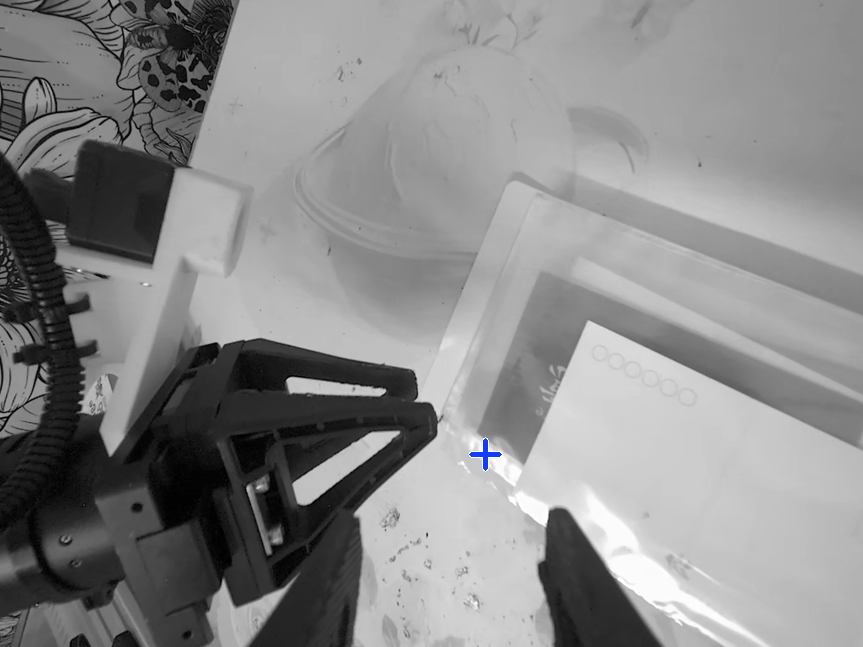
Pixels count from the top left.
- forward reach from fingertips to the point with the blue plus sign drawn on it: 12 centimetres
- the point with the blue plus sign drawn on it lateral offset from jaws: 2 centimetres right
